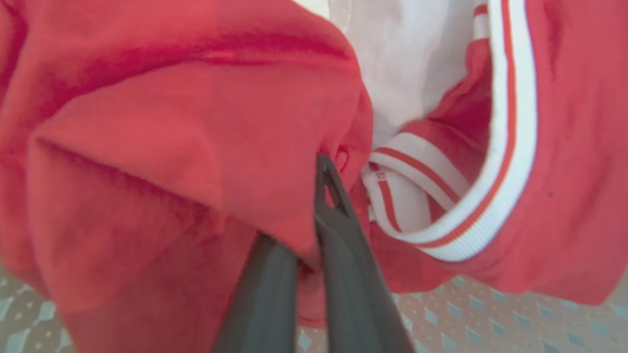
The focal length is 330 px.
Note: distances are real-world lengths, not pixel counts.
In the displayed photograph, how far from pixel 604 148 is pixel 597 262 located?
39 mm

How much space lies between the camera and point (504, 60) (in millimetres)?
91

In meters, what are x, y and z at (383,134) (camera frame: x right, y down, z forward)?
(0.029, -0.018, 0.136)

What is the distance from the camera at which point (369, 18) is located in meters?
0.143

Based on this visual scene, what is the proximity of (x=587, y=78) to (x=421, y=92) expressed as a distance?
0.170 feet

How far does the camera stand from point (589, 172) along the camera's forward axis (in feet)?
0.333

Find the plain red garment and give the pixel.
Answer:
[124, 132]

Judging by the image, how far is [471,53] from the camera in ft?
0.333

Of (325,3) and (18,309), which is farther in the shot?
(325,3)

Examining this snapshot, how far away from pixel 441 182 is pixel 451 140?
1.6 cm

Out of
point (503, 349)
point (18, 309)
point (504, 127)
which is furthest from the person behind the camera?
point (503, 349)

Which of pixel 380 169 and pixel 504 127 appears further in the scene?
pixel 380 169

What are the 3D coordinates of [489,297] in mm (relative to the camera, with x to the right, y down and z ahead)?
(86, 59, 165)

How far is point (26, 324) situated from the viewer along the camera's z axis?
11.2 cm

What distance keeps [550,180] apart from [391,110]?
0.199 feet

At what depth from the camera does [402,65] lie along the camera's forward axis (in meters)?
0.129

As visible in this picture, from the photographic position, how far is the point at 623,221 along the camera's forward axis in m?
0.109

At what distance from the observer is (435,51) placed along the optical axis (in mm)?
118
